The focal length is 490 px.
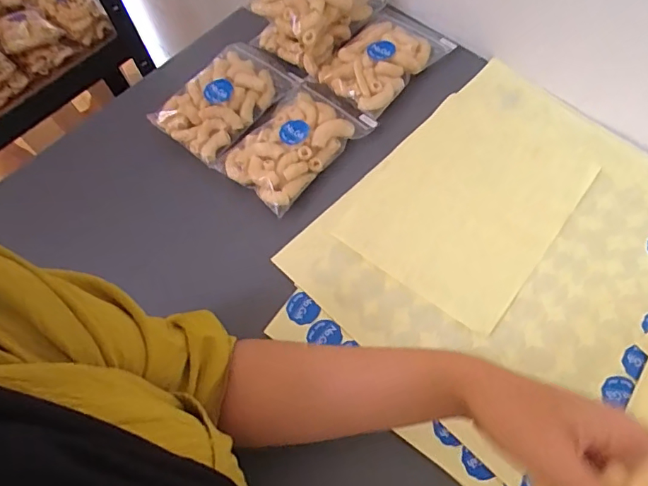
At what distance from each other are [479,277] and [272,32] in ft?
1.16

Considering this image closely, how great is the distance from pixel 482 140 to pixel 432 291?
175 millimetres

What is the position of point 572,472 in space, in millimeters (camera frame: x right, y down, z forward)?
(121, 112, 229)

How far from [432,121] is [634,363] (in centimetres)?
28.7

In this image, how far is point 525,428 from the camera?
0.24 m

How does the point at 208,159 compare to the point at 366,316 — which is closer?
the point at 366,316

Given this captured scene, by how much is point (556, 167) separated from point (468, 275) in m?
0.15

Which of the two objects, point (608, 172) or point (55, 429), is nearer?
point (55, 429)

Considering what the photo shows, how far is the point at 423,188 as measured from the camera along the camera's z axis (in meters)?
0.47

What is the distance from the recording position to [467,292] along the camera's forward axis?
410 millimetres

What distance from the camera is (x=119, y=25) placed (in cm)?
92.1

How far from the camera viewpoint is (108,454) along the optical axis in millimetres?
199

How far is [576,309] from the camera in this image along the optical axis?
0.39 meters

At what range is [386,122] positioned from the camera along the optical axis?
0.49 meters

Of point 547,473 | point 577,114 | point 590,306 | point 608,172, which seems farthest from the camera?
point 577,114

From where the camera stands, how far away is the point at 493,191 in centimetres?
45.7

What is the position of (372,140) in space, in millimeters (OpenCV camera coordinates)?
(49, -102, 484)

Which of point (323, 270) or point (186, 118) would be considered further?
point (186, 118)

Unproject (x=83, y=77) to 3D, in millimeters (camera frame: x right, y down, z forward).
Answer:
(-454, -316, 963)

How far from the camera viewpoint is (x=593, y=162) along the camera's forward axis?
1.493 feet

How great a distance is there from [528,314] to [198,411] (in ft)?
0.89

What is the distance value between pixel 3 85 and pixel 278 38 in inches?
22.80

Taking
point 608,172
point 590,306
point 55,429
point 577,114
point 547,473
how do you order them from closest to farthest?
1. point 55,429
2. point 547,473
3. point 590,306
4. point 608,172
5. point 577,114
